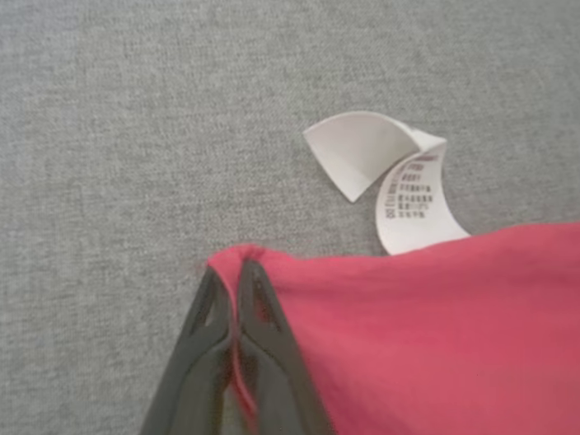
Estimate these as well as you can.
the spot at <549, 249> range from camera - 0.11 m.
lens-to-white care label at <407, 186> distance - 0.11 m.
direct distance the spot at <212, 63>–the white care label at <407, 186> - 0.07 m.
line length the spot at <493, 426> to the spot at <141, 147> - 0.11 m.
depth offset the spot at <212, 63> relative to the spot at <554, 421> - 0.03 m.
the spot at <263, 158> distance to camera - 0.12 m.
